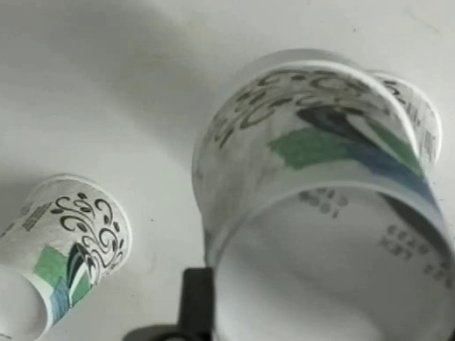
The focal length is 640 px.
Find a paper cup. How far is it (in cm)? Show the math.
Location: (58, 251)
Edge pixels: (5, 230), (86, 293)
Span in the image = sqrt((86 - 5)**2 + (293 - 230)**2) = 103 px
Physical span ~ 6.7 cm
Depth = focal length * physical span / span in the image = 640 * 6.7 / 103 = 41.6 cm
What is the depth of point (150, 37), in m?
0.418
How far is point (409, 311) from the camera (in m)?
0.164
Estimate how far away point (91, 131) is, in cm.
45.8
